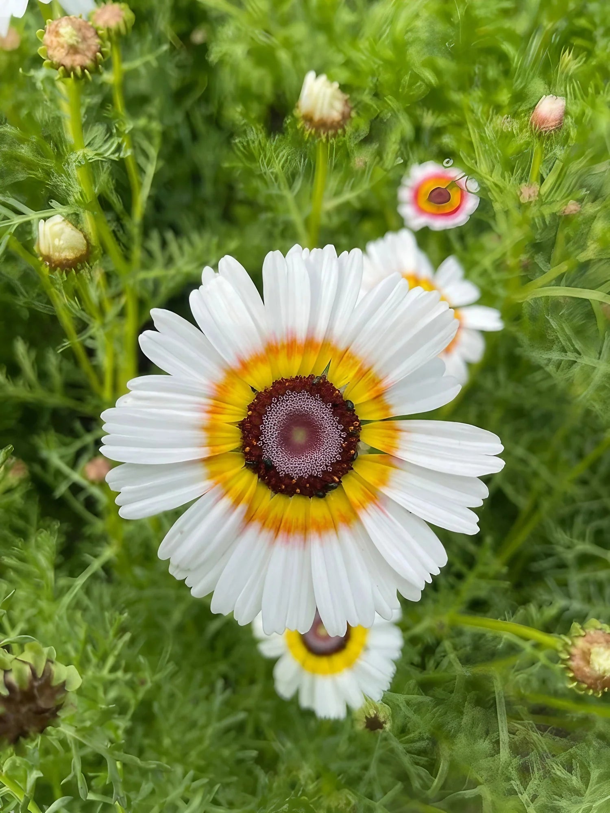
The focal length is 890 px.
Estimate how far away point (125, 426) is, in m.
0.132
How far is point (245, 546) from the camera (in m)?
0.140
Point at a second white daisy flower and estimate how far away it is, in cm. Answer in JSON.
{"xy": [441, 282], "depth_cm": 19.6}
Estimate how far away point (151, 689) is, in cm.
19.1
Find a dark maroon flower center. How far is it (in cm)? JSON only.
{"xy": [300, 435], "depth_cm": 14.8}
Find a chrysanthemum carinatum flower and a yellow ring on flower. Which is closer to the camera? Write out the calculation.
Chrysanthemum carinatum flower: pixel (300, 440), depth: about 14.8 cm
Yellow ring on flower: pixel (327, 660), depth: about 18.6 cm
Depths: 14.8 < 18.6
Closer: chrysanthemum carinatum flower
